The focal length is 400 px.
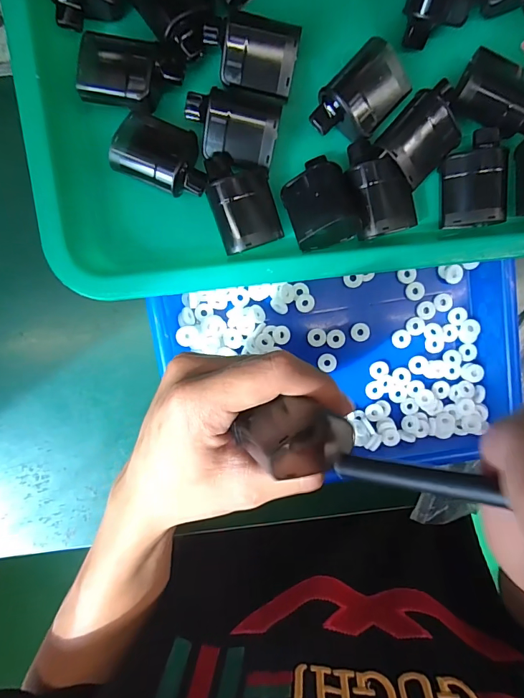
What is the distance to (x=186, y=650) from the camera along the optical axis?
0.743ft

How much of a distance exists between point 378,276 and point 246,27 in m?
0.17

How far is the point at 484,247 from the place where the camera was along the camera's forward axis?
0.853 feet

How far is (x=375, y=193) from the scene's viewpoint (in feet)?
0.80

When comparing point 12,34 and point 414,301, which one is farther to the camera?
point 414,301

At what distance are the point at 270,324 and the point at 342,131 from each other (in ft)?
0.43

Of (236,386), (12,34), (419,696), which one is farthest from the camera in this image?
(12,34)

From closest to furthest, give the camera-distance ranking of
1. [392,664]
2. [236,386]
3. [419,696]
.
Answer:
[236,386] → [419,696] → [392,664]

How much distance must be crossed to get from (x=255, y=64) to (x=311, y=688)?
1.109 ft

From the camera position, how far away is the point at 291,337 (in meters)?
0.29

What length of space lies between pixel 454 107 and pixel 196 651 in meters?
0.35

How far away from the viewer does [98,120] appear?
0.26 meters

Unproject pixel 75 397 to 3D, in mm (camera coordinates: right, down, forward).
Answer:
(-143, 37, 310)

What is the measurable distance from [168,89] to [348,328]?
19.0 centimetres

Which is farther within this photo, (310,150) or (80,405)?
(80,405)

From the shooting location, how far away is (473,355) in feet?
0.98

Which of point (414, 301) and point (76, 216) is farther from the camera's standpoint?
point (414, 301)

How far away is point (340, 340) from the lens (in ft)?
0.97

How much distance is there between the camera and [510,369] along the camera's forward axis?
28.1 cm

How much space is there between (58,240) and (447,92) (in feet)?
0.79

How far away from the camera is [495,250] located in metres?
0.26

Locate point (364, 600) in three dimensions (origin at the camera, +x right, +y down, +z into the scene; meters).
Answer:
(0.065, 0.160, 0.251)

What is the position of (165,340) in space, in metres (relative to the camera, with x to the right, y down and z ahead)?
(-0.066, -0.006, 0.277)
